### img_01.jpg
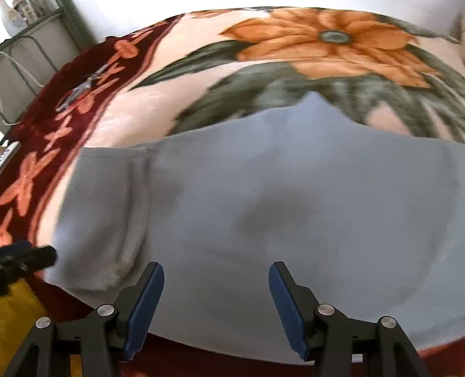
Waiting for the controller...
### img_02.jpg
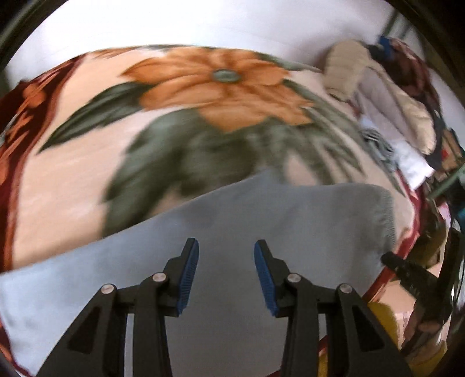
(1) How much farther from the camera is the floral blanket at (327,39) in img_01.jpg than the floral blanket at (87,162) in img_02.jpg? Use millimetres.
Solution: 203
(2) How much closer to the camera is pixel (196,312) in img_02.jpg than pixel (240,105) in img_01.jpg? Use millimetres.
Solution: 125
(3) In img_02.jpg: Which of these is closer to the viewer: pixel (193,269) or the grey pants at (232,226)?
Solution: pixel (193,269)
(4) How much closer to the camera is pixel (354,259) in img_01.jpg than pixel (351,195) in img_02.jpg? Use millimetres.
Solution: 62
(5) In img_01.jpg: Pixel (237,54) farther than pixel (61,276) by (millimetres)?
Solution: 232
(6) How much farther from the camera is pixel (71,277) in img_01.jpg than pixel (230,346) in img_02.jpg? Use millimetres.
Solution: 37
